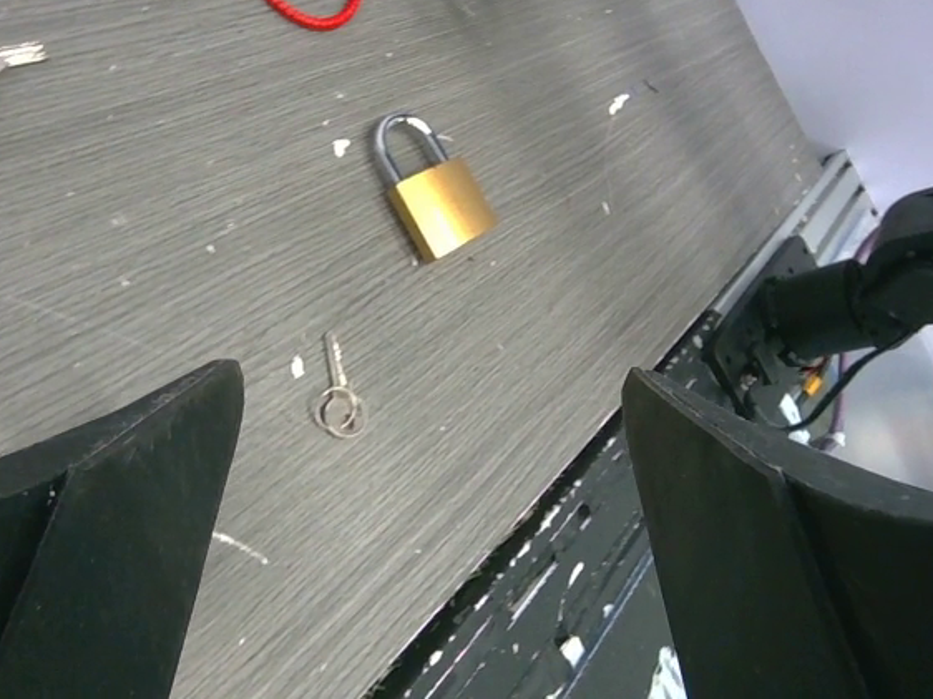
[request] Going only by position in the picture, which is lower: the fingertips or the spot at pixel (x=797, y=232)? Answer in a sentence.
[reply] The fingertips are lower in the picture.
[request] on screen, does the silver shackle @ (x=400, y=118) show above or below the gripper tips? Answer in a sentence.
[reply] In the image, the silver shackle @ (x=400, y=118) is above the gripper tips.
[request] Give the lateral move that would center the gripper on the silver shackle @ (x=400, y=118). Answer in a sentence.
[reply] The left/right displacement of the silver shackle @ (x=400, y=118) relative to the tool tip is 2 cm left.
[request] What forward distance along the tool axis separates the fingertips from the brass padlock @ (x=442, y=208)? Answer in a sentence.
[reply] The approach depth from the fingertips to the brass padlock @ (x=442, y=208) is about 15 cm.
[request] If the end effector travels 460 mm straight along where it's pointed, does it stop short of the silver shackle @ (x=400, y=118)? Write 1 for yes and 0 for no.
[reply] 0
